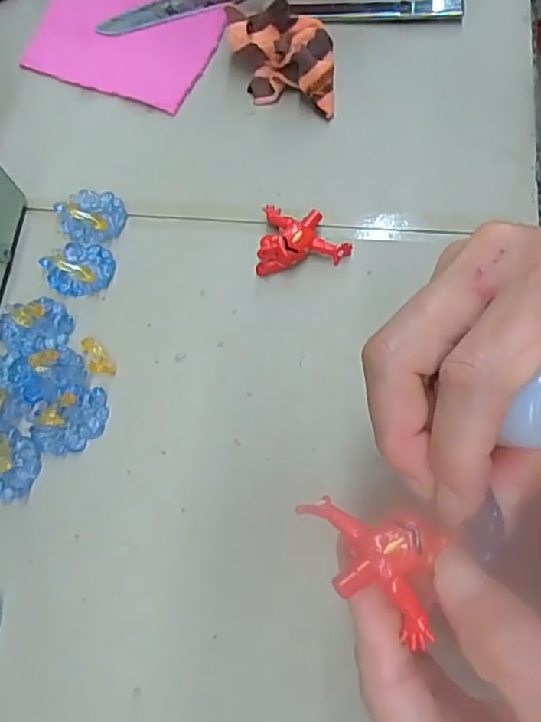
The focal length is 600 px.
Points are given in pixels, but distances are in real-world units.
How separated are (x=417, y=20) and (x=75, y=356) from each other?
28.2 centimetres

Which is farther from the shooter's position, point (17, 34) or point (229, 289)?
point (17, 34)

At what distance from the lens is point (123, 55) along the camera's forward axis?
1.217 ft

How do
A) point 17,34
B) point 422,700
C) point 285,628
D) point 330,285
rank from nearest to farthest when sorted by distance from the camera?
point 422,700, point 285,628, point 330,285, point 17,34

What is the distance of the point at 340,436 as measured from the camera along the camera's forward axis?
277 millimetres

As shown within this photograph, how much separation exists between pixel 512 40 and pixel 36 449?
352 millimetres

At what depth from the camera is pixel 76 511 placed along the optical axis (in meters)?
0.277

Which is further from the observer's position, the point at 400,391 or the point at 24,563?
the point at 24,563

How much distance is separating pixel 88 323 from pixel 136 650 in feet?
0.516

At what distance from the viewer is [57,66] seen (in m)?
0.369

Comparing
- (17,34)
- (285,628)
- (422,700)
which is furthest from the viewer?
(17,34)

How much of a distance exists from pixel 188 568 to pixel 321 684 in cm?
7.2

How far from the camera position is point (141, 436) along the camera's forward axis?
28.8 cm

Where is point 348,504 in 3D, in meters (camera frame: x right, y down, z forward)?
(0.035, 0.064, 0.265)

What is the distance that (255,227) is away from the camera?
32.2 cm

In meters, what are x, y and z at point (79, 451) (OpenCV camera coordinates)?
(-0.091, 0.043, 0.286)

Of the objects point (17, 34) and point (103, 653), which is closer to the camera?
point (103, 653)

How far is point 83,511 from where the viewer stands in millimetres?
276

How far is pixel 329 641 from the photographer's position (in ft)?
0.807

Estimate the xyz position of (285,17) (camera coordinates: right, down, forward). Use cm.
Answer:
(0.9, -19.5, 33.7)

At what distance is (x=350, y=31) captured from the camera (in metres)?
0.362

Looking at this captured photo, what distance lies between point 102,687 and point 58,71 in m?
0.341

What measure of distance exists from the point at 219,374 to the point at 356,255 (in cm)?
9.5
